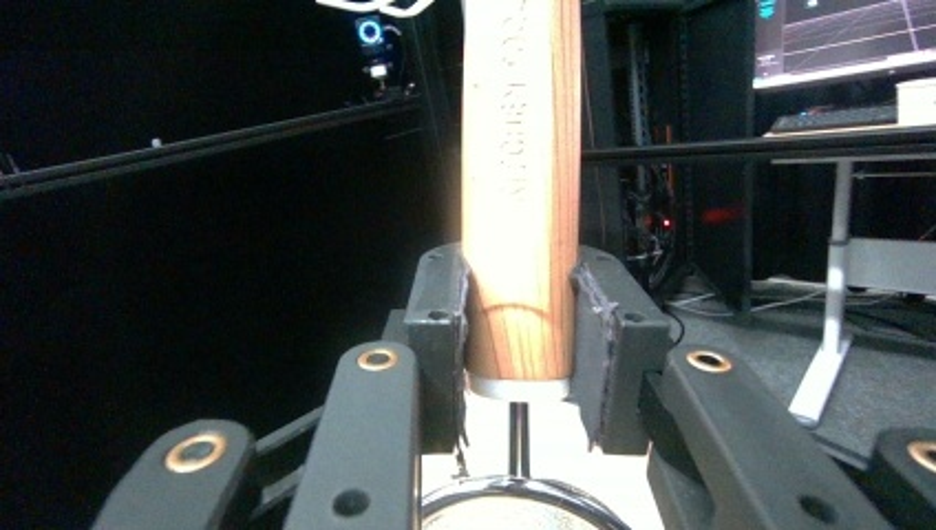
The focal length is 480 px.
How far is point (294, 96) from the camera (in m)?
1.250
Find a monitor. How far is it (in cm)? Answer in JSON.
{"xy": [824, 38], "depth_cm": 118.4}
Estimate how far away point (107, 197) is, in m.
0.962
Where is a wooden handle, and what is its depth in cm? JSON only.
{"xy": [522, 120], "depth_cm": 9.5}
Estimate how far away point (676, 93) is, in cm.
166.9
